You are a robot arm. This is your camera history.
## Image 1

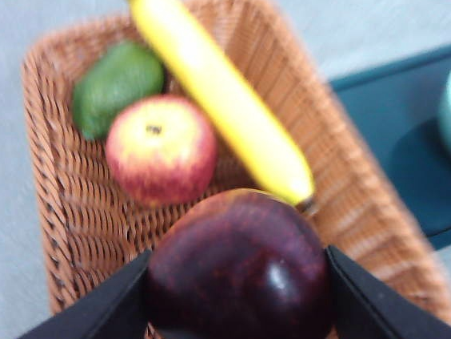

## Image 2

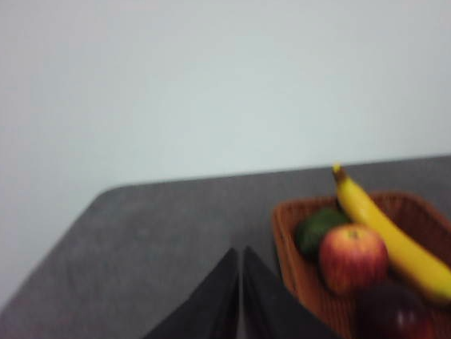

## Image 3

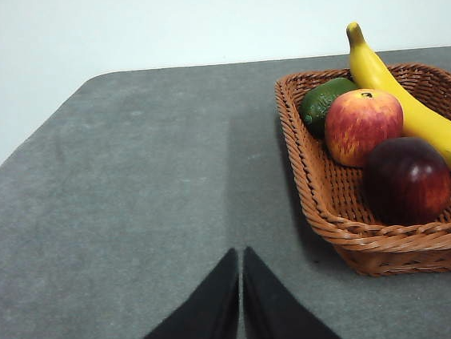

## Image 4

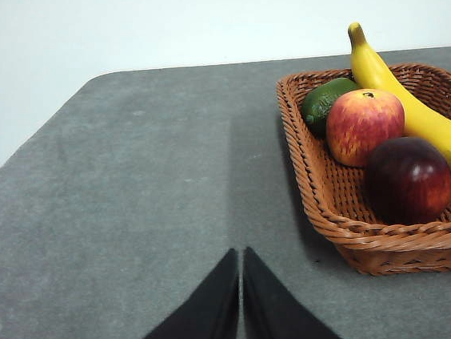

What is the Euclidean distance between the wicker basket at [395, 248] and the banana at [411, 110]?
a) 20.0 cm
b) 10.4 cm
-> a)
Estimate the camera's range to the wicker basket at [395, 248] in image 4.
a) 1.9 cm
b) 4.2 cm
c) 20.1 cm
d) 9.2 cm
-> c)
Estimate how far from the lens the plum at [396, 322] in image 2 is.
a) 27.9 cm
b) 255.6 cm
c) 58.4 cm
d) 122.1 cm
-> a)
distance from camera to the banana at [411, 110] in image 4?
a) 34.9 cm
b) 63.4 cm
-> a)
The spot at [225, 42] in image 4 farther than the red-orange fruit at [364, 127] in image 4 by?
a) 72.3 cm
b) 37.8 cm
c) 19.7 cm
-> b)
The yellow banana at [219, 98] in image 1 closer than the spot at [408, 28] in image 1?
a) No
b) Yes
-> b)
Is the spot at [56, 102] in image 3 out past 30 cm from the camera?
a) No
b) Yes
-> b)
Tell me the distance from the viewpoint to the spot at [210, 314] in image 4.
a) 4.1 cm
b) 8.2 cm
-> b)
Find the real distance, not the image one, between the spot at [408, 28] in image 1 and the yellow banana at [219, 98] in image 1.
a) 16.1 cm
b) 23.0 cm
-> b)
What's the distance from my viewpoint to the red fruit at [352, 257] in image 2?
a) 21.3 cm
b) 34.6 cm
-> b)
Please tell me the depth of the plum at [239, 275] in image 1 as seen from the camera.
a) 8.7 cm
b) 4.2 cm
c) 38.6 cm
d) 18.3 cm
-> a)
